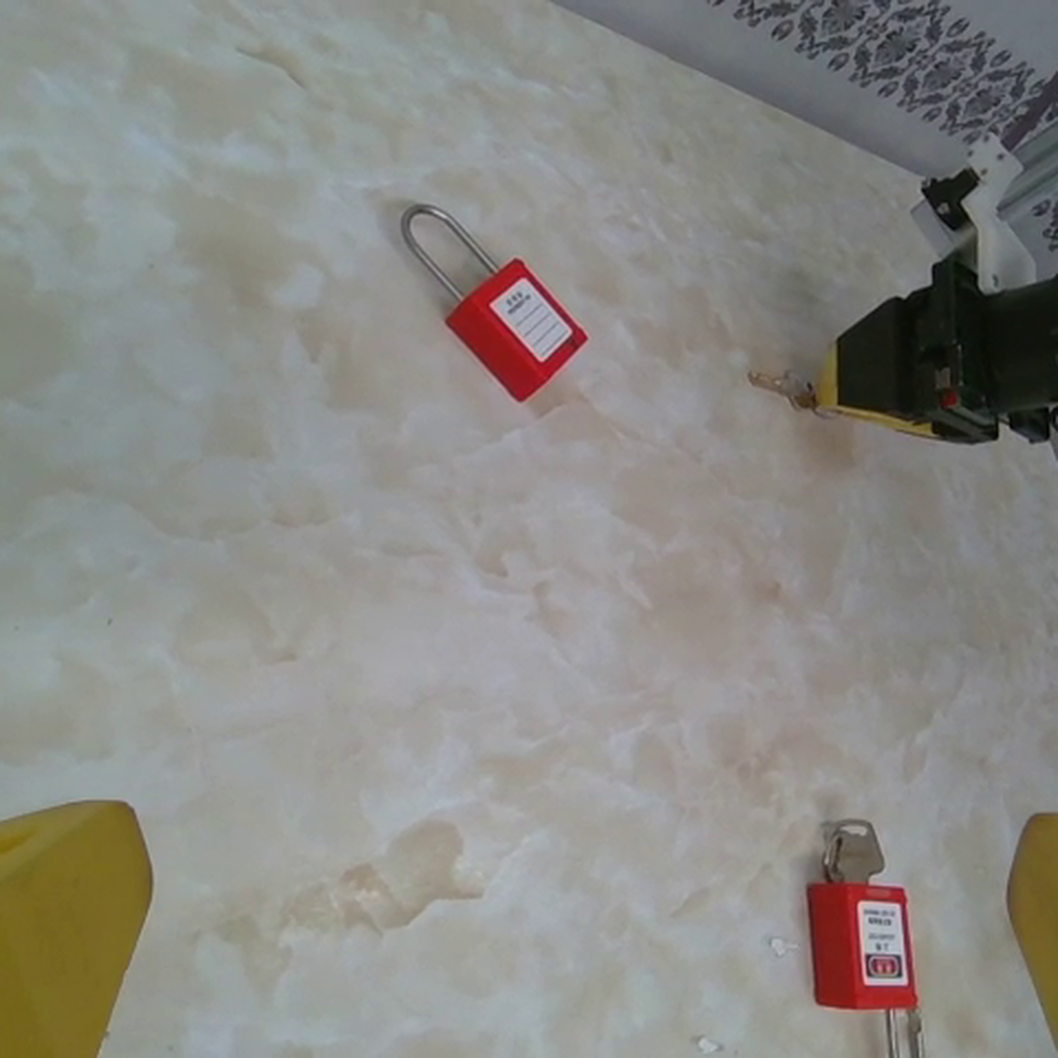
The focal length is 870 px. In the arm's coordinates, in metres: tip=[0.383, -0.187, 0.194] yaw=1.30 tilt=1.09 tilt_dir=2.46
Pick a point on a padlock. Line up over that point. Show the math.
Padlock: at (510, 320)
Where the gripper would land: (157, 930)
Error right in the picture ≈ 0.077 m
Error up in the picture ≈ 0.222 m
Picture right, in the arm's axes = (cos(yaw), sin(yaw)) = (cos(1.30), sin(1.30)) = (0.267, 0.964)
Picture up, in the arm's axes = (-sin(yaw), cos(yaw)) = (-0.964, 0.267)
Move = error right × picture right + error up × picture up = 0.077 × (0.267, 0.964) + 0.222 × (-0.964, 0.267) = (-0.193, 0.134) m
Target = tip + move = (0.383, -0.187) + (-0.193, 0.134) = (0.190, -0.053) m
Distance to move = √((-0.193)² + 0.134²) = 0.235 m
Lined up before moving (within 0.02 m)? 0.235 ≥ 0.02, so no
